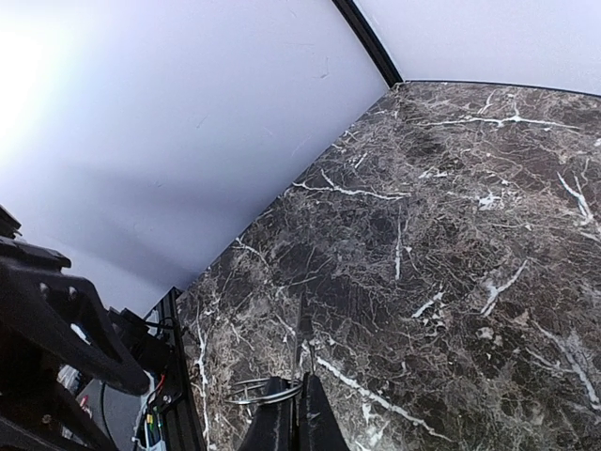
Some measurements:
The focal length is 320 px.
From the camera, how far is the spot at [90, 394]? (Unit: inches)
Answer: 24.2
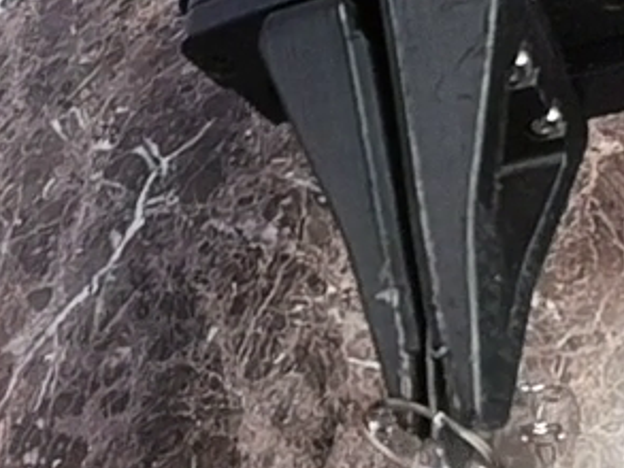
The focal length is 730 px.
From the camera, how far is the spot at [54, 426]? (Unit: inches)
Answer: 15.0
